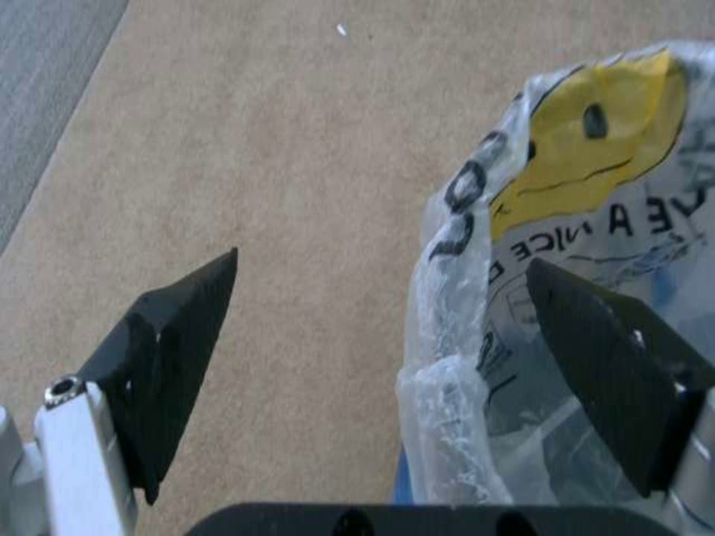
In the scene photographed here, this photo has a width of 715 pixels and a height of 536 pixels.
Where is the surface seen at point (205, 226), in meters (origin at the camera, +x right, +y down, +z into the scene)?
(-0.217, -0.046, 0.511)

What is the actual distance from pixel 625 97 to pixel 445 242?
119 millimetres

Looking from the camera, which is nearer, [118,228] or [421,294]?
[421,294]

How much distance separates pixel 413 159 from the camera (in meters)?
0.495

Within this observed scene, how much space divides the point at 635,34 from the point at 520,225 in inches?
16.59

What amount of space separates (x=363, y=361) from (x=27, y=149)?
686 millimetres

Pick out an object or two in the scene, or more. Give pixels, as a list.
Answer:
- trash bin (477, 350)

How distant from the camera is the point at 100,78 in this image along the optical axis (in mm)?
670

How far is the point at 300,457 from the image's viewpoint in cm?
39.0

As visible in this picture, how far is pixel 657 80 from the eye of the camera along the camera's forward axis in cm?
18.3

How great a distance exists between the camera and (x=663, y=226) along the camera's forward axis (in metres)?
0.224

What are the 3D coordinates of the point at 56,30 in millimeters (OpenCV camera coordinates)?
(-646, -384, 763)

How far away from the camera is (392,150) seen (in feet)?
1.663

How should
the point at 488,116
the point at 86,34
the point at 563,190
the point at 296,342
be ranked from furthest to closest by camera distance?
the point at 86,34 → the point at 488,116 → the point at 296,342 → the point at 563,190

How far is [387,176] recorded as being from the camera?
1.626 feet

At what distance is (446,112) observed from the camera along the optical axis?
1.662 feet

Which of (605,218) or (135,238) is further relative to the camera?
(135,238)

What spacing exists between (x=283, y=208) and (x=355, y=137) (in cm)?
13.0
